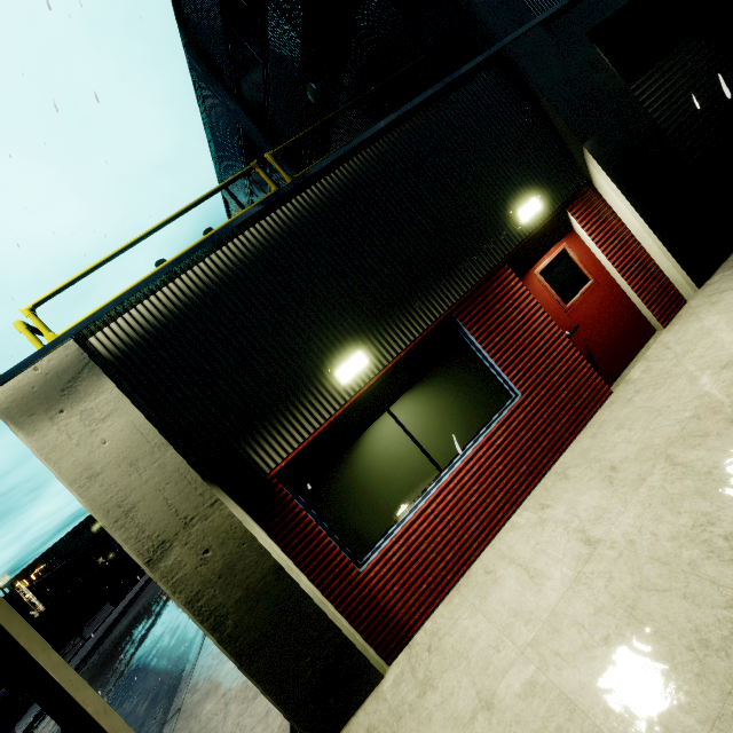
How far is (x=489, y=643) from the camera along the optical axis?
3.42 m

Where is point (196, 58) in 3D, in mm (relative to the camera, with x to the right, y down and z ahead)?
(-5986, -10823, 12898)

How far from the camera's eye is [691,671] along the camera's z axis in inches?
89.7

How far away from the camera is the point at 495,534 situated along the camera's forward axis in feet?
15.5

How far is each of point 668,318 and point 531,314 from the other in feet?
8.27

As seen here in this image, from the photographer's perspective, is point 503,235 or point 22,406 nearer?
point 22,406

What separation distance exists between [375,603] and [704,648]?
298cm

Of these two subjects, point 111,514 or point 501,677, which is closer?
point 501,677

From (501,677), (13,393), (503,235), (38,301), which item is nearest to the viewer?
(501,677)

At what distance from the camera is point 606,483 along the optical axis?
3977mm

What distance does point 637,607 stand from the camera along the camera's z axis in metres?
2.79

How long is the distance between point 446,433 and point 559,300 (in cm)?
275

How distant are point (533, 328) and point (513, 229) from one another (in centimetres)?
150

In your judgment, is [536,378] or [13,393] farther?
[536,378]

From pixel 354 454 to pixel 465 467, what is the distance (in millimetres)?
1463

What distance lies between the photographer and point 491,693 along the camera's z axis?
3.04 m

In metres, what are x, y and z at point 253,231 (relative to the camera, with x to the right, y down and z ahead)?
(-1.40, -1.67, 4.54)

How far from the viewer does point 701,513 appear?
3.01 meters

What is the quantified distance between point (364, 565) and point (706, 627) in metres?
3.04

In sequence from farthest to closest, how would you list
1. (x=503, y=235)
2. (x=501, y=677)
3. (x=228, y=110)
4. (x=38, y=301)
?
(x=228, y=110) > (x=503, y=235) > (x=38, y=301) > (x=501, y=677)

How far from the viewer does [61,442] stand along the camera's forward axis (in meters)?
3.60

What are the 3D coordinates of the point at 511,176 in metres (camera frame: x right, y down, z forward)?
(2.20, -2.87, 5.55)

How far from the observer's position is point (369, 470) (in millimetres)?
4590
